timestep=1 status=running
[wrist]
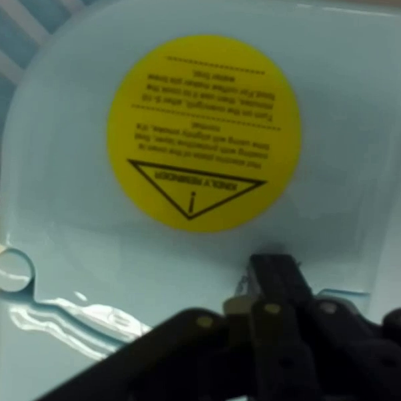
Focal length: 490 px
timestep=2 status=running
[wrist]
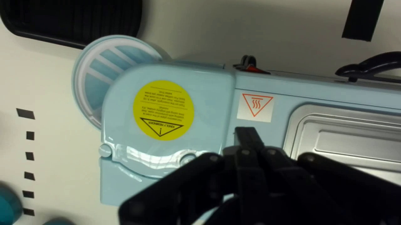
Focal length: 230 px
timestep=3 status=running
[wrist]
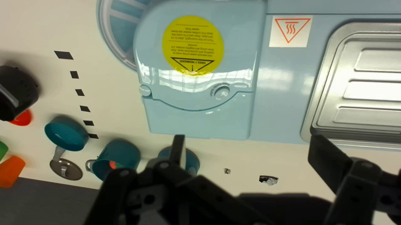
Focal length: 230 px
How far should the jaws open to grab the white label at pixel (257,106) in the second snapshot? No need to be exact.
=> 0.03 m
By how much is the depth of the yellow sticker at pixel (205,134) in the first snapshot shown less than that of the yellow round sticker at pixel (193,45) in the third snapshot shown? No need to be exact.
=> 0.07 m
